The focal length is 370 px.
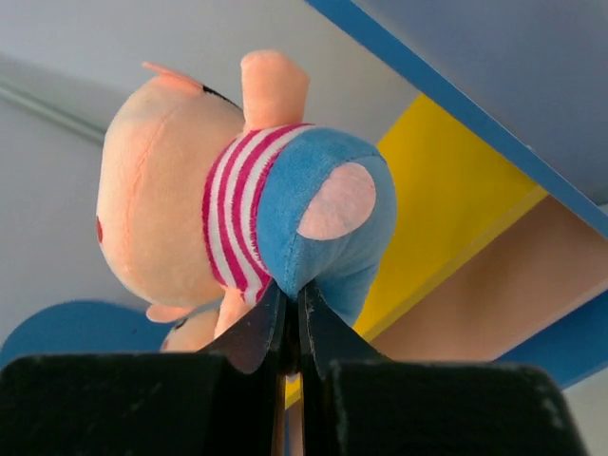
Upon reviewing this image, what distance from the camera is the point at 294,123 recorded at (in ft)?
0.500

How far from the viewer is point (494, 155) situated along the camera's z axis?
259 millimetres

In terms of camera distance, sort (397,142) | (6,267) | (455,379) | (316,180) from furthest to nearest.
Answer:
(6,267) → (397,142) → (316,180) → (455,379)

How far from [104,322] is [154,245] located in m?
0.440

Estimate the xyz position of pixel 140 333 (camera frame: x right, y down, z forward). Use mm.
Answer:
(-239, 150, 539)

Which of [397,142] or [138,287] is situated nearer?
[138,287]

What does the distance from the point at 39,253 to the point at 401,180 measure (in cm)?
52.4

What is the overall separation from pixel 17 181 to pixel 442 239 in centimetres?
56.7

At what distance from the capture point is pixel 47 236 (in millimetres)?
544

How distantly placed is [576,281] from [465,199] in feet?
0.446

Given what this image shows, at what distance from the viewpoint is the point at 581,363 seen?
0.392 metres

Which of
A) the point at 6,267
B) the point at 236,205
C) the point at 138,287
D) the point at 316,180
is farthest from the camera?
the point at 6,267

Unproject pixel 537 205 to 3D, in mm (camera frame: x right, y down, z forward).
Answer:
(232, -25, 366)

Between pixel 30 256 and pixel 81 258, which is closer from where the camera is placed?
pixel 30 256

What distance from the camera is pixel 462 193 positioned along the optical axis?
0.890ft

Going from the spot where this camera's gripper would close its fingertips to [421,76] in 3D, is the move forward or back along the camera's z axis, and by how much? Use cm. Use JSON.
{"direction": "forward", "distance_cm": 2.7}

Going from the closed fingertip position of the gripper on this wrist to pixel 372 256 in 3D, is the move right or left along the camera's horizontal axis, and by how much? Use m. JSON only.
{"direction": "right", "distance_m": 0.029}

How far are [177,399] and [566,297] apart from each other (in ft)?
1.193

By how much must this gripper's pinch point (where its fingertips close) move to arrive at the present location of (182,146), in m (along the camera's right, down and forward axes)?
(-0.048, -0.056, 0.009)

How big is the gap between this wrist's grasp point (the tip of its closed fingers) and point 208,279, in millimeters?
42

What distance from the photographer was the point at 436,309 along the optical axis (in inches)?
16.49

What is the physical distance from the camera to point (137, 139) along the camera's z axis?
0.155m

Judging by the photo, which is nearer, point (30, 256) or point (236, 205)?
point (236, 205)

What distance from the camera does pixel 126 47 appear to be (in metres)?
0.439

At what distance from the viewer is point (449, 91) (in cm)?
18.2

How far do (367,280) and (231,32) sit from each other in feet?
1.172

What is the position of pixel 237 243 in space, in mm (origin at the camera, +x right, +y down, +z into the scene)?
(-25, 5, 142)
